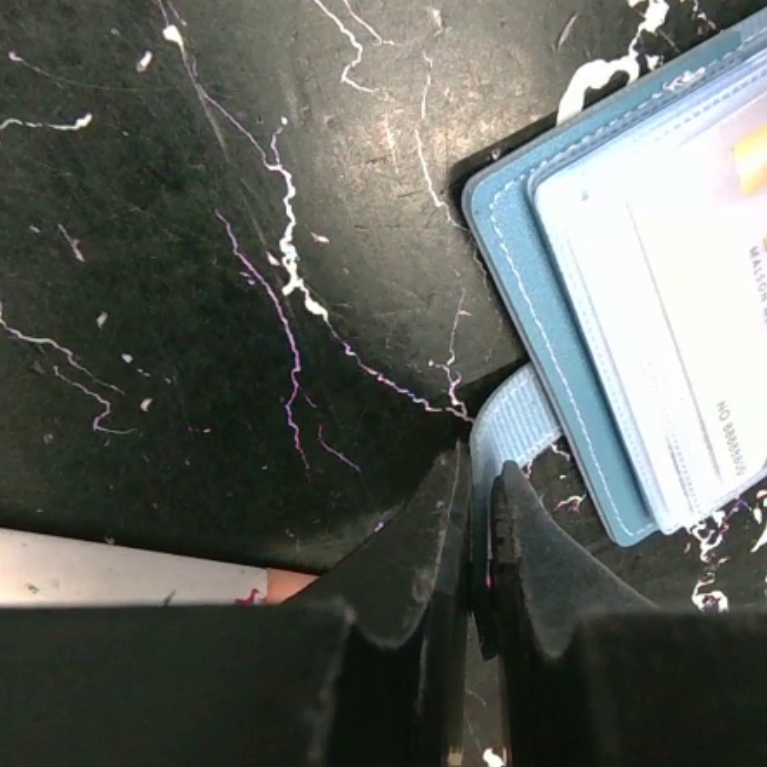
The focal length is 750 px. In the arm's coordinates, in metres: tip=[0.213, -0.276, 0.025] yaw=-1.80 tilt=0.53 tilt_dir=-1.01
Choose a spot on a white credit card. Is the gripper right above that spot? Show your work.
White credit card: at (760, 269)
Spot straight below the gripper: (463, 445)
Offset right in the picture ~ 0.059 m
Offset up in the picture ~ 0.035 m
Picture right, in the arm's axes = (cos(yaw), sin(yaw)) = (cos(-1.80), sin(-1.80)) = (-0.227, -0.974)
Picture up, in the arm's axes = (-sin(yaw), cos(yaw)) = (0.974, -0.227)
Move = offset right * picture right + offset up * picture up = 0.059 * (-0.227, -0.974) + 0.035 * (0.974, -0.227) = (0.021, -0.065) m
New position = tip + move = (0.213, -0.276) + (0.021, -0.065) = (0.234, -0.341) m
Length of the move = sqrt(0.021**2 + (-0.065)**2) = 0.068 m
Lined up (within 0.02 m)? 0.068 >= 0.02, so no
